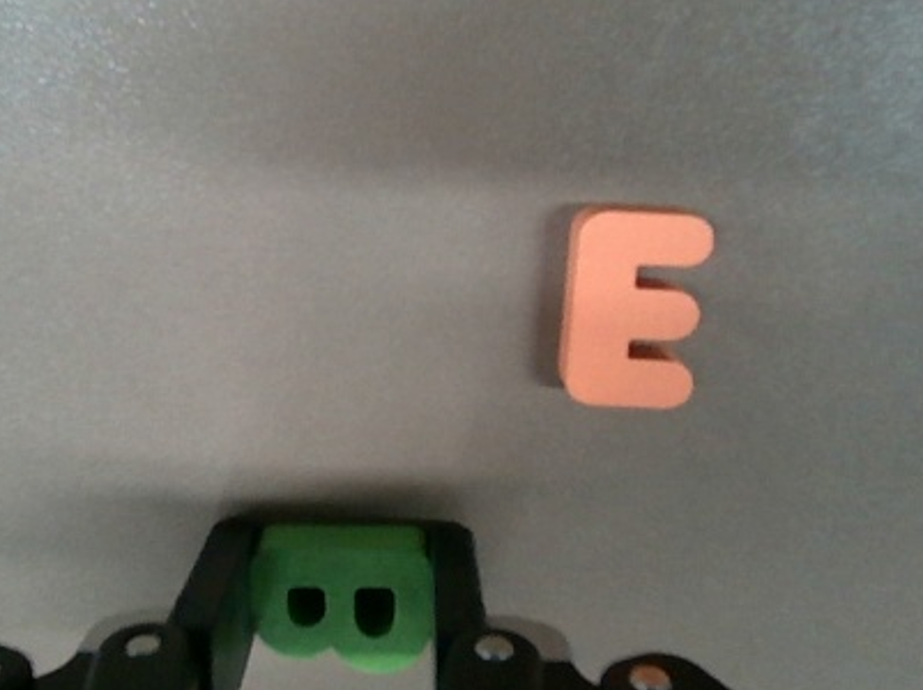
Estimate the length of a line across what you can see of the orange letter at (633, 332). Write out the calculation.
Actual size ≈ 3.2 cm
Edge pixels: (627, 406), (644, 211)
Size in the image = √((644 − 627)² + (406 − 211)²) = 196 px
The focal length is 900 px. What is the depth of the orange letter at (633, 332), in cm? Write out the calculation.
Depth = focal length × actual size / size in the image = 900 × 3.2 / 196 = 14.7 cm
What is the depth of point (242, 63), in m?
0.140
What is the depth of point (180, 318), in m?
0.150
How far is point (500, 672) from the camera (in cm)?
11.2
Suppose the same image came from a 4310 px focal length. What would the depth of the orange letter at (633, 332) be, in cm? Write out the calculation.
Depth = focal length × actual size / size in the image = 4310 × 3.2 / 196 = 70.4 cm
